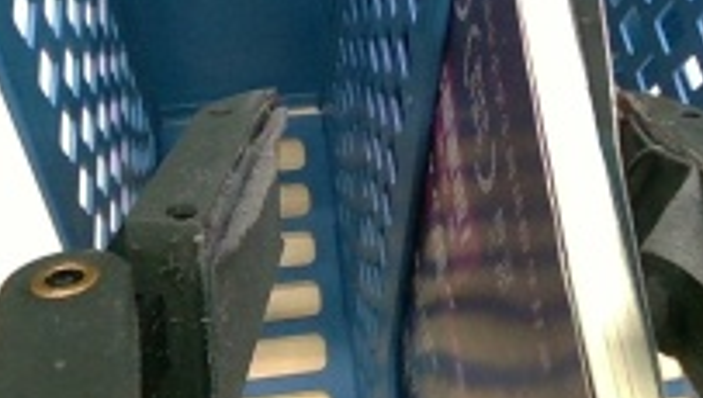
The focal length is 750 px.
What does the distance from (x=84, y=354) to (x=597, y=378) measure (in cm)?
4.4

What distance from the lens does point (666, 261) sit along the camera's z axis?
0.277ft

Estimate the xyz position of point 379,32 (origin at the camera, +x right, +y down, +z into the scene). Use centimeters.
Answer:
(0.8, -4.7, 20.6)

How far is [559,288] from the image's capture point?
7.4 centimetres

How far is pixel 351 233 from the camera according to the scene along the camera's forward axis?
0.30 m

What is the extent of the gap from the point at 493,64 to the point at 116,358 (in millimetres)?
57

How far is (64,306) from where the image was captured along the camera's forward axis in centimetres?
6.9

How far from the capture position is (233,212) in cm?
8.4

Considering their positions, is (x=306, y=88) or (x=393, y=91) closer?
(x=393, y=91)

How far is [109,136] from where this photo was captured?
0.771ft

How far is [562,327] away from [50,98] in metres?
0.14

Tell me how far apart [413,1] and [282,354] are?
214 millimetres

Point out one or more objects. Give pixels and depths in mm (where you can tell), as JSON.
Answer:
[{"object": "blue divider wall", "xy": [396, 12], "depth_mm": 180}, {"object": "magazine", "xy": [517, 271]}]

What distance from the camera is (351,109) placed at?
0.890 feet

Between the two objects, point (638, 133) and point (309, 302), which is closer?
point (638, 133)

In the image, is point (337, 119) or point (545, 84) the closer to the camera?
point (545, 84)

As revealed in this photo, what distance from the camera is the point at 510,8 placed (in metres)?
0.10

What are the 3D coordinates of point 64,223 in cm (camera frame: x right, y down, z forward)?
(-6.6, 0.5, 17.8)
